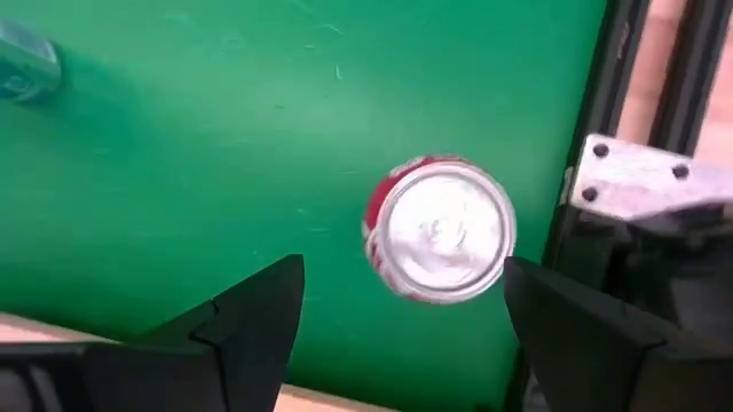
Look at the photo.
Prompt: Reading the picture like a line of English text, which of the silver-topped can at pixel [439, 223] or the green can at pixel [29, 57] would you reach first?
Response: the green can

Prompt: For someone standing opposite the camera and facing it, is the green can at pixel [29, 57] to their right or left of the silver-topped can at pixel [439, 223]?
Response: right

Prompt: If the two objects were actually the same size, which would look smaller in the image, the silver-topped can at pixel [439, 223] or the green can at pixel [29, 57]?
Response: the green can

